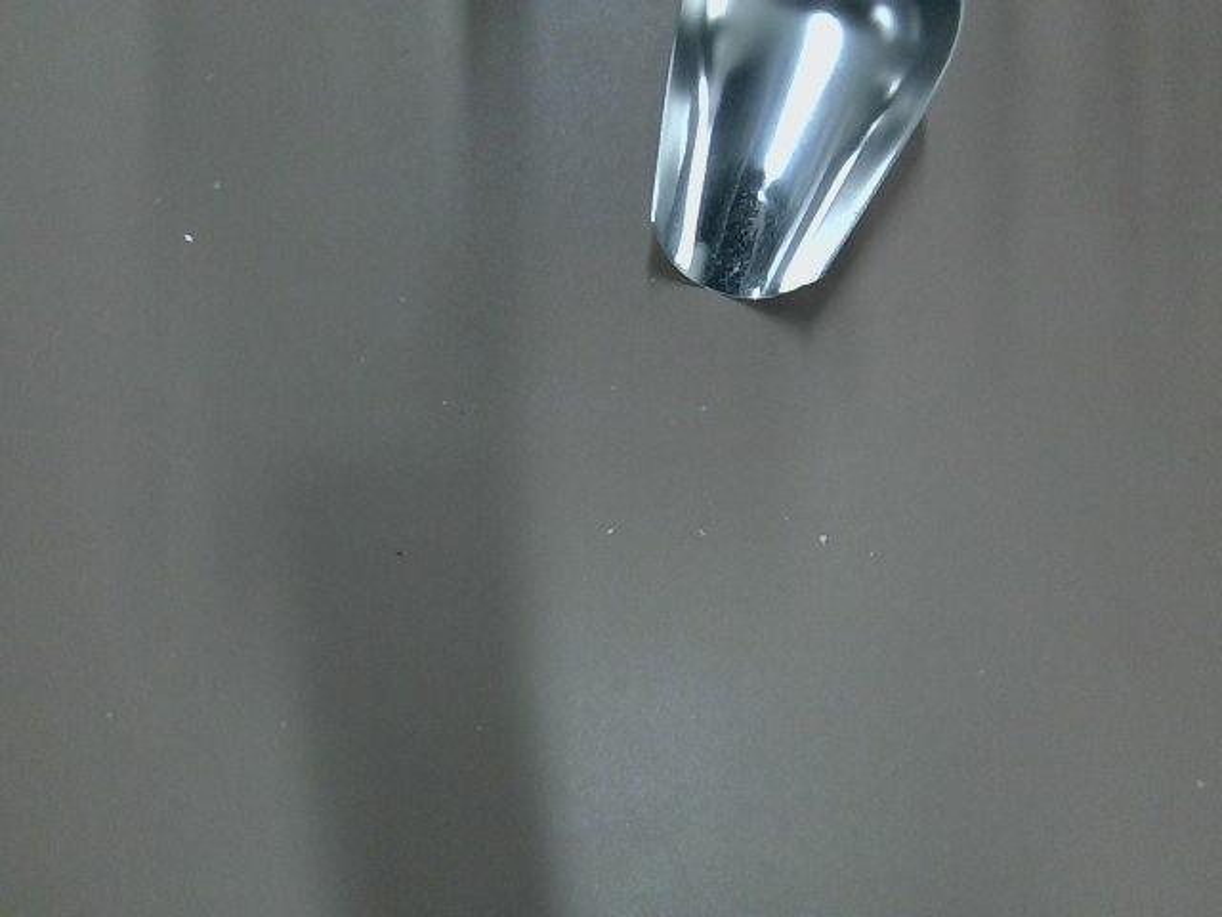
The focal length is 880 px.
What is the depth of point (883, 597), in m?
0.34
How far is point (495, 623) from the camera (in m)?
0.35
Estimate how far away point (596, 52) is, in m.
0.34
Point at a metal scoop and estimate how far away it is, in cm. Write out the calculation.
Location: (795, 96)
Edges: (663, 125), (896, 155)
Size in pixels = sqrt((896 - 663)^2 + (155 - 125)^2) = 235 px
True size: about 8.6 cm
Distance = focal length * true size / size in pixels = 880 * 8.6 / 235 = 32.2 cm
